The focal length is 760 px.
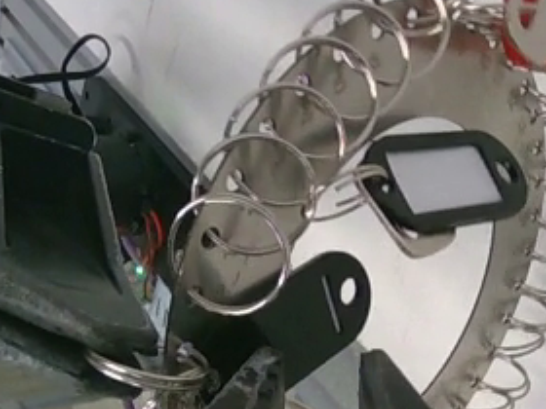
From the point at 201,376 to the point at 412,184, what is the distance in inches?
2.62

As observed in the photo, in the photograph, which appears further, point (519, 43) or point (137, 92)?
point (137, 92)

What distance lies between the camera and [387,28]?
0.564 feet

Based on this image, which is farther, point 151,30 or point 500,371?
point 151,30

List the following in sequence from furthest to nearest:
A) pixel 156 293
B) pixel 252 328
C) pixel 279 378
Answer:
pixel 156 293 → pixel 252 328 → pixel 279 378

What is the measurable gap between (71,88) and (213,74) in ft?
0.611

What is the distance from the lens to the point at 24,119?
0.191 metres

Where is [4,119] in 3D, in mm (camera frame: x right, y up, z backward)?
(-64, 20, -189)

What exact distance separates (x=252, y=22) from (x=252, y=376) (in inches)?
12.36

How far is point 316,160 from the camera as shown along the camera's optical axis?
0.170m

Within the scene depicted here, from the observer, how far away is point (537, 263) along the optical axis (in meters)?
0.271

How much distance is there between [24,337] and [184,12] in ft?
1.181

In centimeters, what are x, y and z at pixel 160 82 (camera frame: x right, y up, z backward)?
(-7.0, 7.6, -49.6)

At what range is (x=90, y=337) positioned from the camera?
0.133m

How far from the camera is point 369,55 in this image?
174mm

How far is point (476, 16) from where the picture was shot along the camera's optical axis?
0.186 m

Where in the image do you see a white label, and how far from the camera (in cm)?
[445,180], 18.5 cm

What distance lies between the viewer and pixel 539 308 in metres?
0.270
